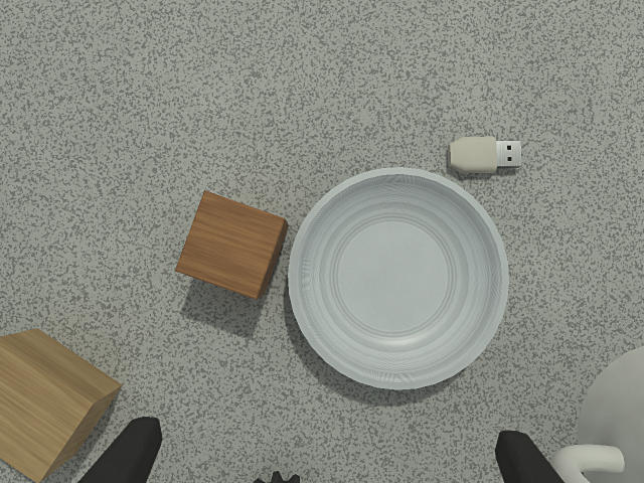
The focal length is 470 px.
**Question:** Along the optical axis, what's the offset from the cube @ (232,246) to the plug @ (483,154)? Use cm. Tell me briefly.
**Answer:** Roughly 3.1 cm farther from the camera.

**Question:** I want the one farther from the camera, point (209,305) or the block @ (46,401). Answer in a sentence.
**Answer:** That's point (209,305).

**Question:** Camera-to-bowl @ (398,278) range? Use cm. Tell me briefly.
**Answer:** 21.3 cm from the camera.

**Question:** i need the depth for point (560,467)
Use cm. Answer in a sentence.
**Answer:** I'd estimate 16.8 cm.

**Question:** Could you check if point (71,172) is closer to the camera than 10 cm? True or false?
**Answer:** false

